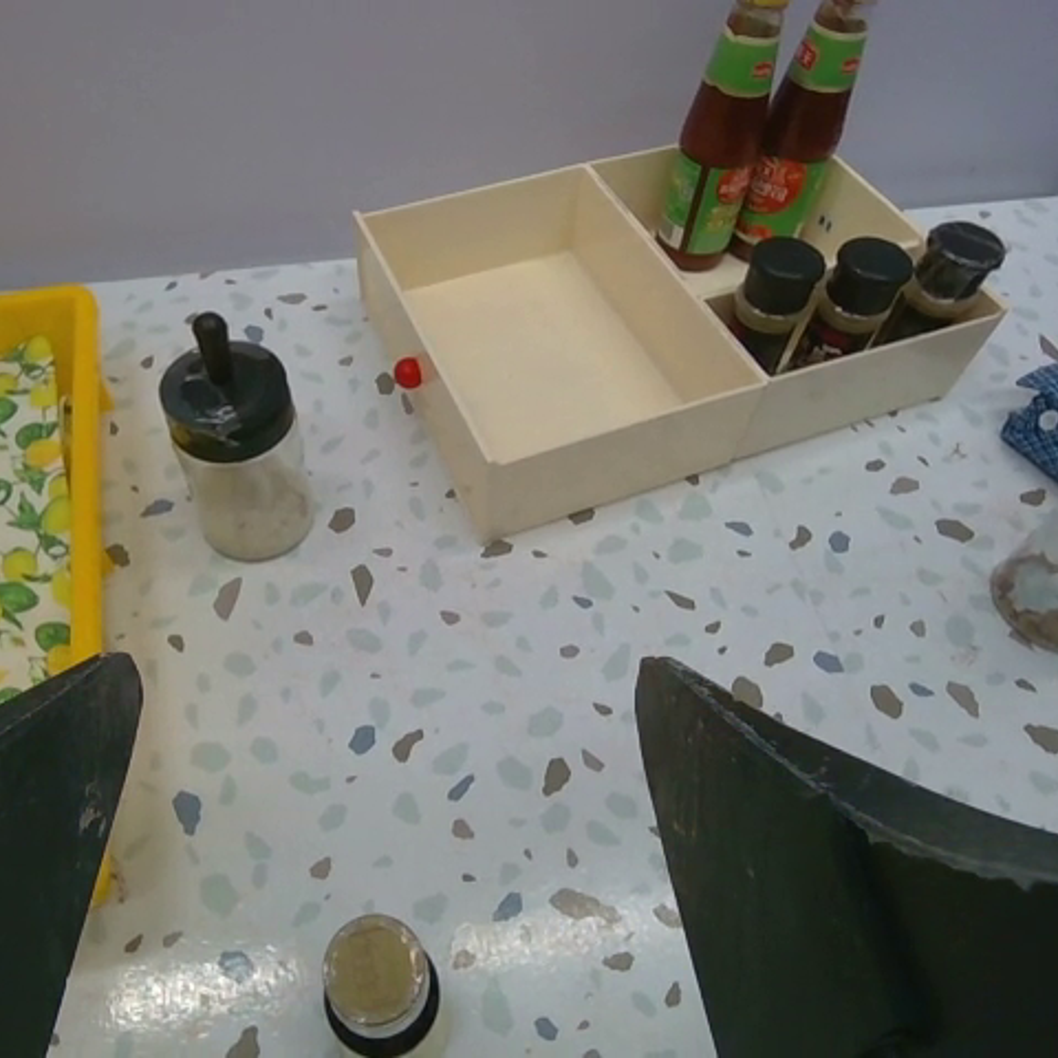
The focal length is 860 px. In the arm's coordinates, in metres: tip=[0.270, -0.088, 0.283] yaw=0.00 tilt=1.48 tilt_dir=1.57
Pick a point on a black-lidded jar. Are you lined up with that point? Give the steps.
Black-lidded jar: pixel (774, 296)
Where the gripper would land if lowered vertically: (415, 974)
Gap right in the picture ≈ 0.201 m
Gap up in the picture ≈ 0.319 m
Picture right, in the arm's axes = (cos(yaw), sin(yaw)) = (cos(0.00), sin(0.00)) = (1.000, 0.000)
Picture up, in the arm's axes = (-sin(yaw), cos(yaw)) = (0.000, 1.000)
Move = gap right * picture right + gap up * picture up = 0.201 * (1.000, 0.000) + 0.319 * (0.000, 1.000) = (0.201, 0.319) m
Target = tip + move = (0.270, -0.088) + (0.201, 0.319) = (0.471, 0.231) m
Distance to move = sqrt(0.201^2 + 0.319^2) = 0.377 m
Lined up (within 0.02 m)? 0.377 >= 0.02, so no
